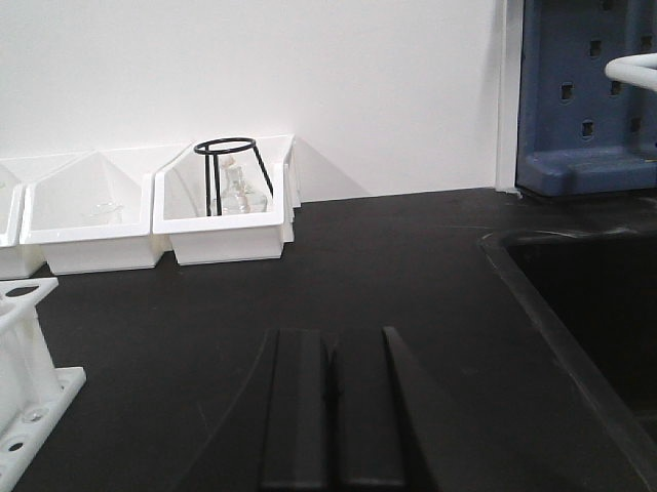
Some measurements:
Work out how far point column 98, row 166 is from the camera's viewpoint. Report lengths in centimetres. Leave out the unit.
78.4

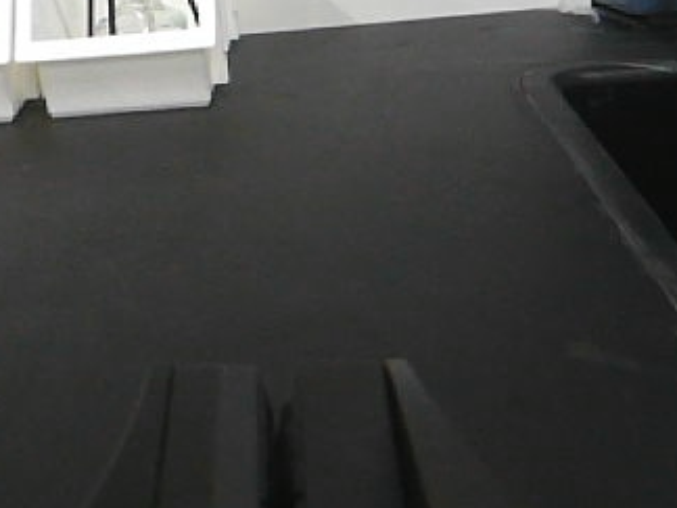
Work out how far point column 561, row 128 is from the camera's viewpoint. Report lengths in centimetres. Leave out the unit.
71.1

